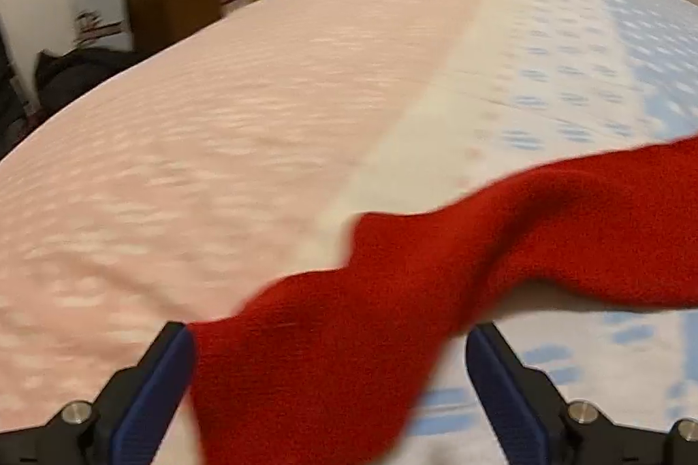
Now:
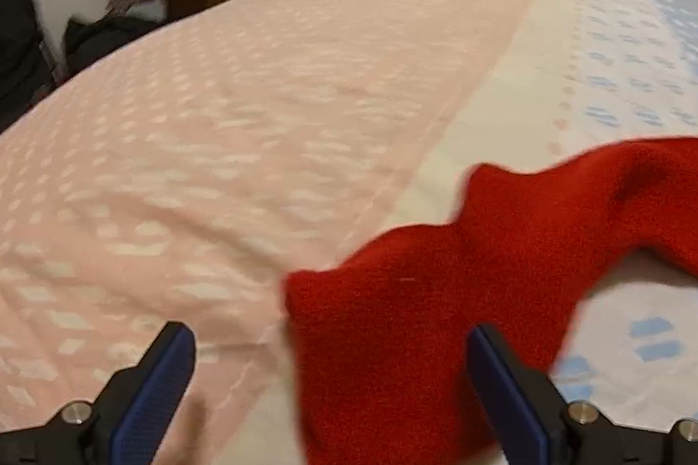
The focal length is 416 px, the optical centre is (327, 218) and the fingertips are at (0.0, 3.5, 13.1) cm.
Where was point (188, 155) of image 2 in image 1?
[122, 214]
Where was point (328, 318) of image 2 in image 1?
[218, 359]
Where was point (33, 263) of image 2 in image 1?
[0, 313]
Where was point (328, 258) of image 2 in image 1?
[227, 306]
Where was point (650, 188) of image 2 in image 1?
[551, 216]
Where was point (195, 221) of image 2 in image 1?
[125, 275]
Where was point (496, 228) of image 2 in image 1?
[372, 273]
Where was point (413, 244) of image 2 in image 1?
[290, 293]
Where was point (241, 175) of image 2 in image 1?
[164, 231]
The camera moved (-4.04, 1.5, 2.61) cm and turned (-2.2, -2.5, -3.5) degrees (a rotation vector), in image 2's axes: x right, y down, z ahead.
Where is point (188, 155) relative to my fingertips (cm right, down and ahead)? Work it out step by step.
Match in image 1: (122, 214)
Lens distortion: too large to triangulate
Depth ≈ 21.2 cm
Right of the camera ≈ -7.4 cm
Down from the camera ≈ -3.4 cm
From the fingertips = (right, down, depth) - fingertips = (-7.4, -3.4, 21.2) - (0.0, 3.5, 13.1) = (-7.4, -6.9, 8.1) cm
Between the fingers? no
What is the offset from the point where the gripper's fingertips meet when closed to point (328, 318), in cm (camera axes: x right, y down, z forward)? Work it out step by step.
Match in image 1: (218, 359)
Lens distortion: too large to triangulate
Depth ≈ 11.6 cm
Right of the camera = (x - centre x) · depth / focal length = (328 - 327) · 11.6 / 416 = 0.0 cm
Down from the camera = (y - centre y) · depth / focal length = (318 - 218) · 11.6 / 416 = 2.8 cm
From the fingertips = (right, down, depth) - fingertips = (0.0, 2.8, 11.6) - (0.0, 3.5, 13.1) = (0.0, -0.7, -1.5) cm
Between the fingers? maybe
